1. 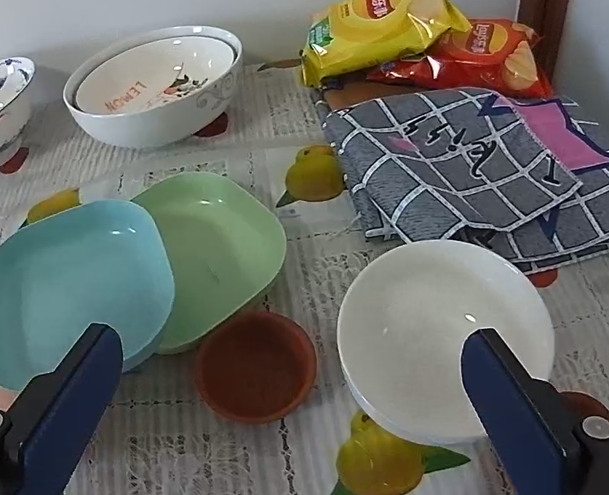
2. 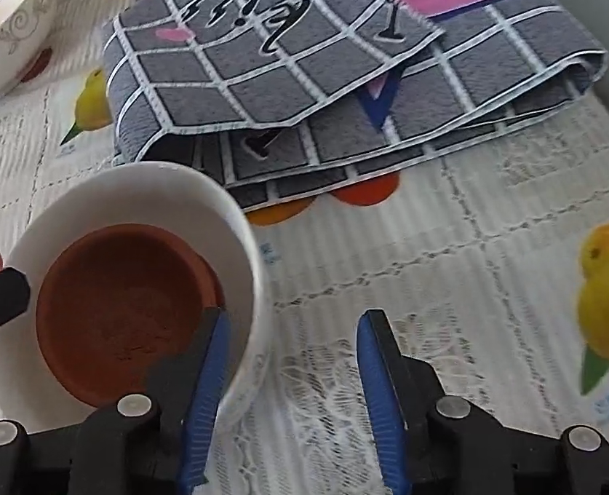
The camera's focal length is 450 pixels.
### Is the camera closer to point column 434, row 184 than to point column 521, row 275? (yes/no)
no

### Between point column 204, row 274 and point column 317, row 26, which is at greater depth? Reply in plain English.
Point column 317, row 26 is more distant.

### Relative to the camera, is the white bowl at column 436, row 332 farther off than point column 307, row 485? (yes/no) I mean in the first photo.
yes

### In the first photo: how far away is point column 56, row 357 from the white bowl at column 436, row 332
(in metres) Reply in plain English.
About 0.242 meters.

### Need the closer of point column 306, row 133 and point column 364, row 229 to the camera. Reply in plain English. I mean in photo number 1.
Pretty sure it's point column 364, row 229.

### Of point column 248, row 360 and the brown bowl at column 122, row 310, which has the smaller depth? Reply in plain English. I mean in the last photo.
Point column 248, row 360, it seems.

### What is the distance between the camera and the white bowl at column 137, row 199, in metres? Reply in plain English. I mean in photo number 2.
The camera is 0.176 meters from the white bowl at column 137, row 199.

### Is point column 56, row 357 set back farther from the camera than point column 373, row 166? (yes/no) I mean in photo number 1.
no

